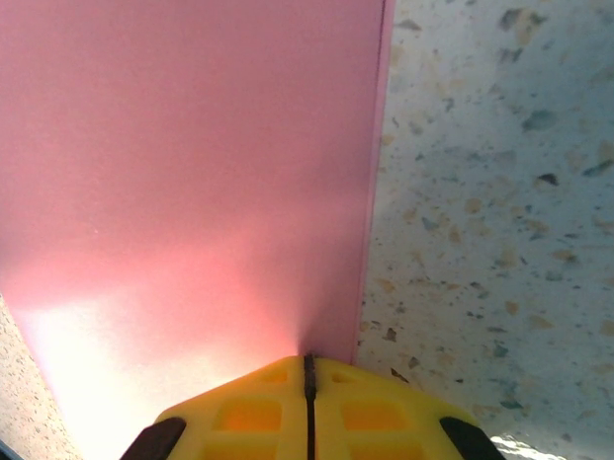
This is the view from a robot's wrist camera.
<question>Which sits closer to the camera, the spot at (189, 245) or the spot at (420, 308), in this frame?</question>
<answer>spot at (420, 308)</answer>
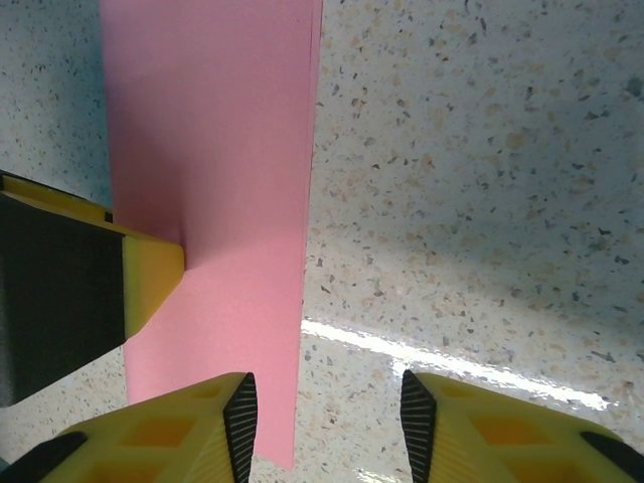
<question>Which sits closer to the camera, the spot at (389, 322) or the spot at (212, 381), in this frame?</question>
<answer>spot at (212, 381)</answer>
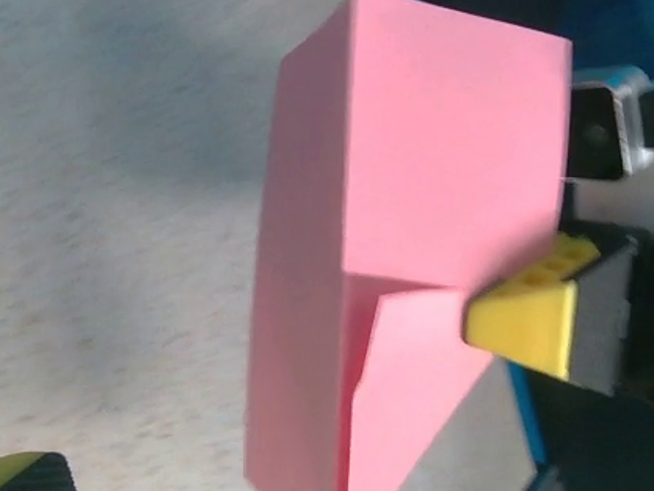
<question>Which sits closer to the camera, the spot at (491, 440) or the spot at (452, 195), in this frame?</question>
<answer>spot at (452, 195)</answer>
